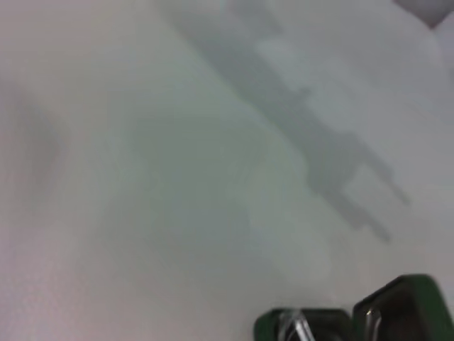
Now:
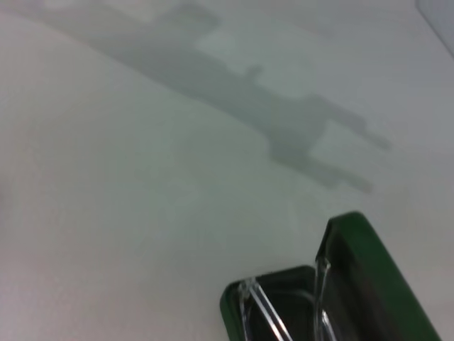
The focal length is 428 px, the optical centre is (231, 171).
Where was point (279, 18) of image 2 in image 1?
[331, 48]
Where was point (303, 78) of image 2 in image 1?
[346, 115]
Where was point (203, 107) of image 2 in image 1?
[256, 113]
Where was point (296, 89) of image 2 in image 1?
[339, 124]
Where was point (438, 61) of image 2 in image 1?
out of view
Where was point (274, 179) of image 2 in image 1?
[309, 207]
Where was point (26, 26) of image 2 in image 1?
out of view
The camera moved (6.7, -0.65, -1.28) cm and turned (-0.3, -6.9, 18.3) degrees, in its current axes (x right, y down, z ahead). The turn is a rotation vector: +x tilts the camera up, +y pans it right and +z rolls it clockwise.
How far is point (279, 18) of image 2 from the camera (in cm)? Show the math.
Match in image 1: (331, 48)
Lens distortion: small
With the camera's turn undone = (331, 48) rotated by (0.3, 6.9, -18.3) degrees = (340, 8)
Parallax in x = 340 − 279 = 61 px
Pixels from centre = 340 − 231 = 109 px
Depth = (focal length × move right − pixels from centre × move ahead) ÷ parallax = (428 × 6.7 − 109 × (-1.28)) ÷ 61 = (2867.6 − (-139.52)) ÷ 61 = 3007.12 ÷ 61 = 49.3 cm
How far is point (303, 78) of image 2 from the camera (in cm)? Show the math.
Match in image 1: (346, 115)
Lens distortion: small
With the camera's turn undone = (346, 115) rotated by (0.3, 6.9, -18.3) degrees = (377, 68)
Parallax in x = 377 − 303 = 74 px
Pixels from centre = 377 − 231 = 146 px
Depth = (focal length × move right − pixels from centre × move ahead) ÷ parallax = (428 × 6.7 − 146 × (-1.28)) ÷ 74 = (2867.6 − (-186.88)) ÷ 74 = 3054.48 ÷ 74 = 41.3 cm
